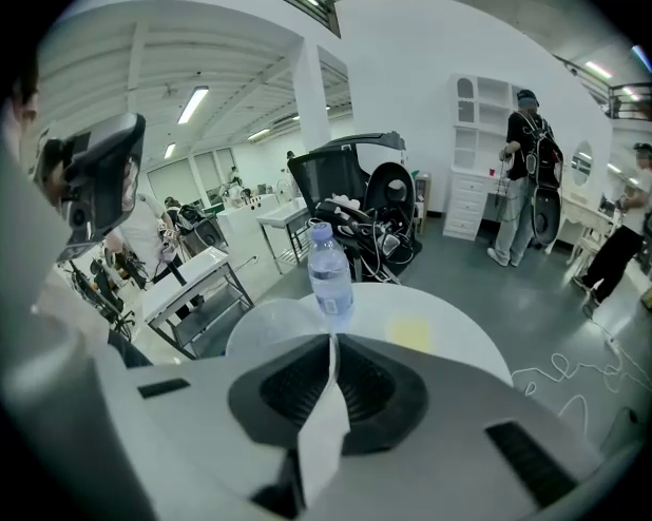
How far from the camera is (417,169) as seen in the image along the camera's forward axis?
1743 mm

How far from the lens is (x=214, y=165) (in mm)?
4630

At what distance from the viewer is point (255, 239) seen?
9.486 ft

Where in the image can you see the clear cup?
[266,328]

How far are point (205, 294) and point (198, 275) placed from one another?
4.093ft

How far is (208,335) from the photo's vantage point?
3.825 feet

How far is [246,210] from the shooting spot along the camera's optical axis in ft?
10.802

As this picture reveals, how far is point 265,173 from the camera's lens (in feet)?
16.689

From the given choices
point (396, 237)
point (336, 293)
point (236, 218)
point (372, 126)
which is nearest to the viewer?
point (336, 293)

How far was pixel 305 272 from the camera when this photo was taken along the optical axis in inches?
61.52

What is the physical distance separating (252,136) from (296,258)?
538.3 cm

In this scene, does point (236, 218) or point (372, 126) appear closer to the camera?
point (372, 126)

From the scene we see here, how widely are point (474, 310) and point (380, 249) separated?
0.938 meters

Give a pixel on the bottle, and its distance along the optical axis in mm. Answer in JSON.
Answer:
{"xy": [329, 269], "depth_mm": 229}

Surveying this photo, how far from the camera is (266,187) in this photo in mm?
4868

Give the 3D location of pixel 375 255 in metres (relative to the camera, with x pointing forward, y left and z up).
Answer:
(0.661, -0.211, 0.020)

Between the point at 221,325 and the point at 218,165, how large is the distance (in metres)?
6.061

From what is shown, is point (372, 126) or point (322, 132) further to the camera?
point (372, 126)

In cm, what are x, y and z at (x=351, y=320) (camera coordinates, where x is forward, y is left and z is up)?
(30.5, -5.1, -12.0)
